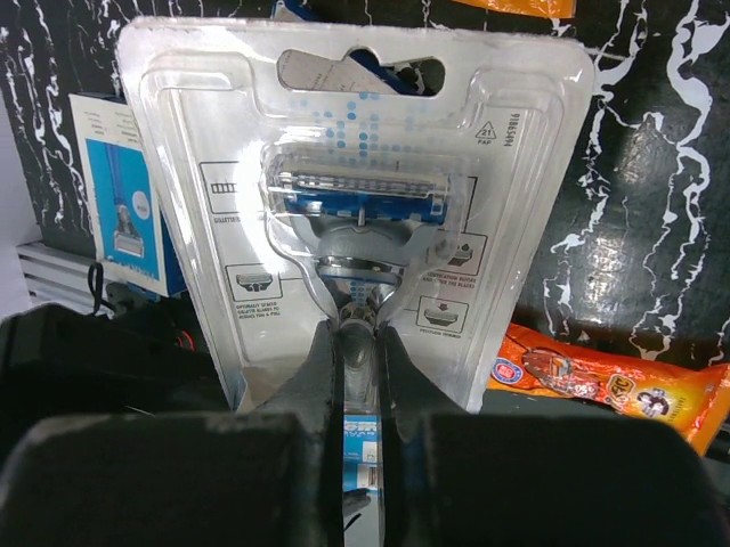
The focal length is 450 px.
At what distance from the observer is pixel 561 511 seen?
1.16 inches

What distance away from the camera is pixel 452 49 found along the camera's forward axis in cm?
9.1

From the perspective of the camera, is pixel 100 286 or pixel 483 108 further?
pixel 100 286

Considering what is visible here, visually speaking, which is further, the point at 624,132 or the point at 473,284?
the point at 624,132

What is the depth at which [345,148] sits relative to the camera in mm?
105

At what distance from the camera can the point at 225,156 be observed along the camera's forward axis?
113mm

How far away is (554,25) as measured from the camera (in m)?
0.27

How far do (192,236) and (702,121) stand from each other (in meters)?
0.28

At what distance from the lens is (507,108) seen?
9.6 centimetres

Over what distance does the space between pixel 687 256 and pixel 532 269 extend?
93 millimetres

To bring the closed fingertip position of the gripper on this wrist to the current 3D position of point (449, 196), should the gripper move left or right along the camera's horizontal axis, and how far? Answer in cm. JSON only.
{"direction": "right", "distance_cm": 2.2}

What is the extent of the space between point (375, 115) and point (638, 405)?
295 millimetres

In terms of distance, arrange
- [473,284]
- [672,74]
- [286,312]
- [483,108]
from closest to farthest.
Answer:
[483,108]
[473,284]
[286,312]
[672,74]

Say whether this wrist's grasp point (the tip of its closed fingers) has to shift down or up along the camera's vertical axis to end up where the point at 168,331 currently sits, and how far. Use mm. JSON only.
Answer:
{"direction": "down", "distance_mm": 41}

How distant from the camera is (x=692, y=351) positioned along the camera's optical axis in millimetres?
290

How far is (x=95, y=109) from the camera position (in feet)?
1.38

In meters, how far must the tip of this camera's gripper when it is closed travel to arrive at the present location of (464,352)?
0.04

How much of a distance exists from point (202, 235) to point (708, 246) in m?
0.29

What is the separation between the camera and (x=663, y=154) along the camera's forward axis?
26.2 centimetres

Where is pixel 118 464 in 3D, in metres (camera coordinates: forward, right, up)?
(0.032, -0.018, -0.013)

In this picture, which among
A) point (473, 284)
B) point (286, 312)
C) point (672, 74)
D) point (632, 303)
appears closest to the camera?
point (473, 284)

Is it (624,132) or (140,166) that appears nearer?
(624,132)

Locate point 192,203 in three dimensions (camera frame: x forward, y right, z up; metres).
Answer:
(0.123, -0.049, 0.021)

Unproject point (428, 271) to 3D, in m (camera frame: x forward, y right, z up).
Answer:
(0.128, 0.017, 0.002)

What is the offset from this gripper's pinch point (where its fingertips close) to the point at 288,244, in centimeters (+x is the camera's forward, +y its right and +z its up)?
(-2.0, -2.2, 2.9)

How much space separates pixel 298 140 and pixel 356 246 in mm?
32

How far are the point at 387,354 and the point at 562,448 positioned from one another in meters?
0.08
